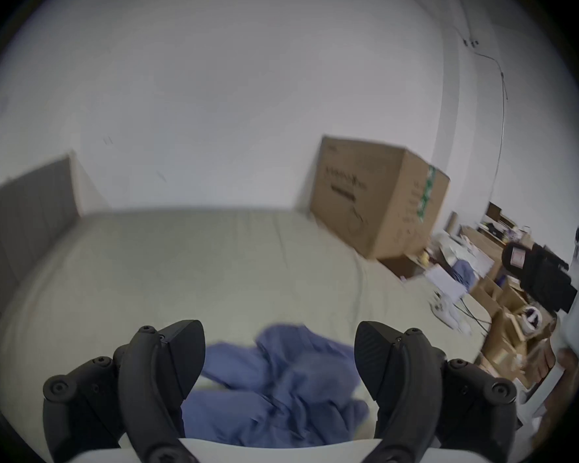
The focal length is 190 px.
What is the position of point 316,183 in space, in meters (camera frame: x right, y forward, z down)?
(0.178, 1.195, -0.318)

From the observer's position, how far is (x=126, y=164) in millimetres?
699

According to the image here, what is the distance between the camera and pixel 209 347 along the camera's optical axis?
30.9 cm

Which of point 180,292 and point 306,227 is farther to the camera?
point 306,227

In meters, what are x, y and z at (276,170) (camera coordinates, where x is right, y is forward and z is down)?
(-0.074, 1.081, -0.370)

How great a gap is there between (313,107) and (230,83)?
1.653 ft

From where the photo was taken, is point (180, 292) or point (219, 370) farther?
point (180, 292)

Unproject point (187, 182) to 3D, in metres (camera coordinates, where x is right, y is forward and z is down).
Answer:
(-0.555, 0.902, -0.273)

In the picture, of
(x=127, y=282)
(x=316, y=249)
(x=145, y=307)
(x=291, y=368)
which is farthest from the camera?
(x=316, y=249)

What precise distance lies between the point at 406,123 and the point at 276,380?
74.31 inches

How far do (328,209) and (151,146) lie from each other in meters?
1.05

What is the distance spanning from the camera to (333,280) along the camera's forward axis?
23.86 inches

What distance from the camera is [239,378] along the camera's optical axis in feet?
0.87

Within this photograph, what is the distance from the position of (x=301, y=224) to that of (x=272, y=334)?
2.261 ft

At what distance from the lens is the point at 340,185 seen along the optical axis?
970 millimetres

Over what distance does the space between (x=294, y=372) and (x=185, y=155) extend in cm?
103.0

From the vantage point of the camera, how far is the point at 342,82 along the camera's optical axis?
930 millimetres

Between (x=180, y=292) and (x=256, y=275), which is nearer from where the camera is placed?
(x=180, y=292)

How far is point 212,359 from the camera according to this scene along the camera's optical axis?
0.940 ft

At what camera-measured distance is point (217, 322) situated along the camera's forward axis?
0.37 m

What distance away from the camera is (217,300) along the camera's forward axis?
43.0 cm

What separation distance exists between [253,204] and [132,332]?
3.105 ft

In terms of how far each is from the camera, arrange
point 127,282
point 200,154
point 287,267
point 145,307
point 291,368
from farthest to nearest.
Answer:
1. point 200,154
2. point 287,267
3. point 127,282
4. point 145,307
5. point 291,368
